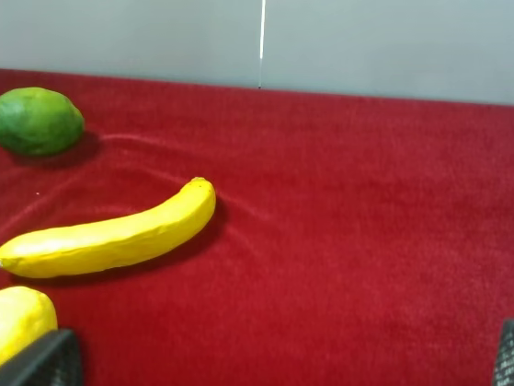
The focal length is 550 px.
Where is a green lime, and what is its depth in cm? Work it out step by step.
Position in the image: (33, 121)
Edge pixels: (34, 87), (34, 156)
Size in pixels = 156 − 87 = 69 px
Real size ≈ 6.4 cm
Distance from the camera = focal length × real size / size in pixels = 550 × 6.4 / 69 = 51.0 cm
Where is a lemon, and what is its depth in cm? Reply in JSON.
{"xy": [5, 326], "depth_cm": 35.6}
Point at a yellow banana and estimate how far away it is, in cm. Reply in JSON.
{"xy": [112, 238], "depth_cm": 44.2}
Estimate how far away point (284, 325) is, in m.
0.43
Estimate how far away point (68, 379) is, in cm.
10.5
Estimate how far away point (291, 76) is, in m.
0.68
